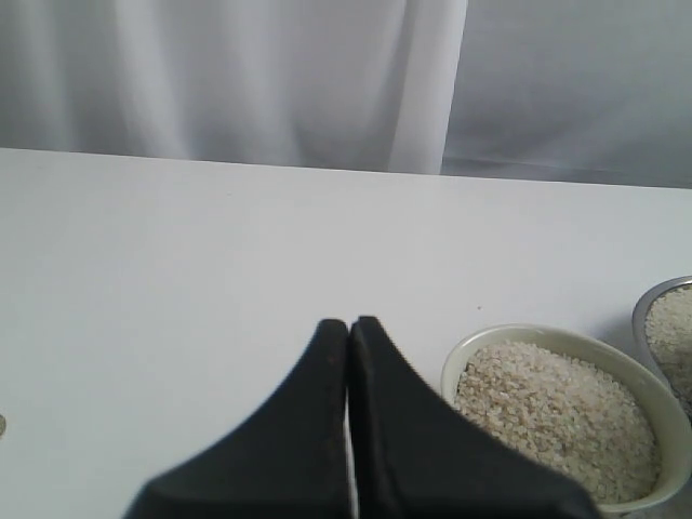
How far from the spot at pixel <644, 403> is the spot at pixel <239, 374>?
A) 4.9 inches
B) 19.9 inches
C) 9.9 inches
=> C
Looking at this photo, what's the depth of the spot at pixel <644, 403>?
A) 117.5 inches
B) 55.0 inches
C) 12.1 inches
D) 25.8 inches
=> C
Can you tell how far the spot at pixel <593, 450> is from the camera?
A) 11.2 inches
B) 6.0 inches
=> A
